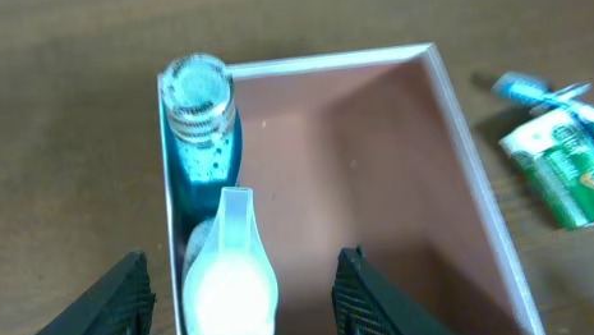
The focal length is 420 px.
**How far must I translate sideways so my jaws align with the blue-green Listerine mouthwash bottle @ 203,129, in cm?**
left by 1.9cm

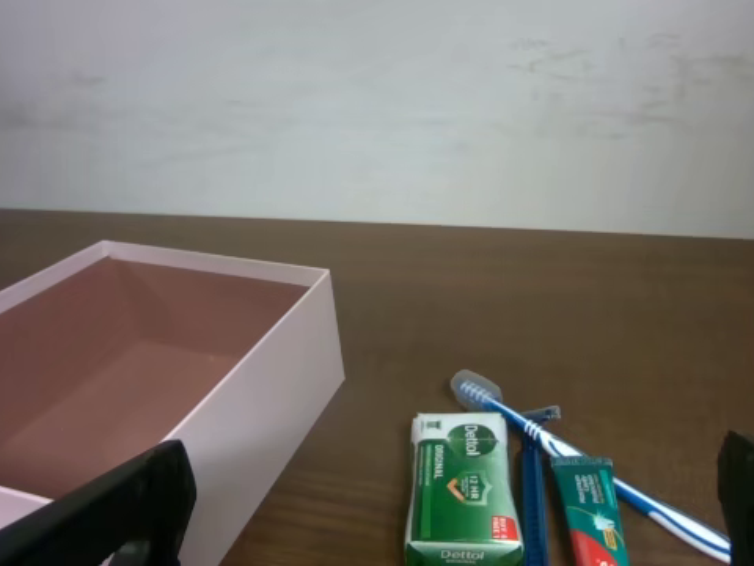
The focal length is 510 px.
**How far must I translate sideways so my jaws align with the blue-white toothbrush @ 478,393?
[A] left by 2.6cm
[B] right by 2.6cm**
B

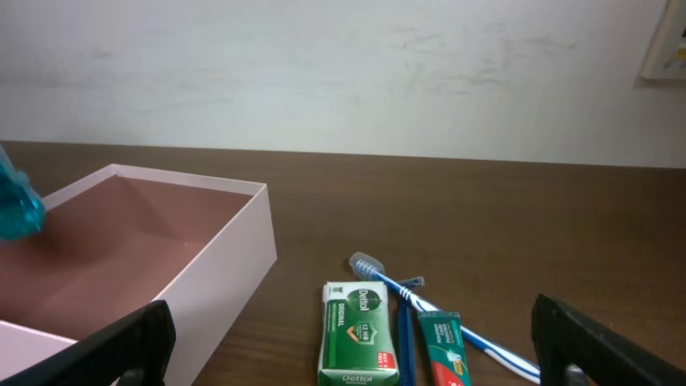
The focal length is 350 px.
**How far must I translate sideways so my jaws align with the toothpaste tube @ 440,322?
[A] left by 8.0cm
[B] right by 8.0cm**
B

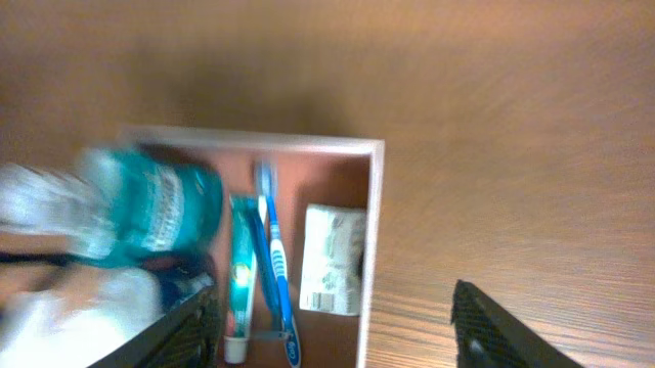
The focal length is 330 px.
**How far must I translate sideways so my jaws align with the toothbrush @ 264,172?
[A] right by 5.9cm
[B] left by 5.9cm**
B

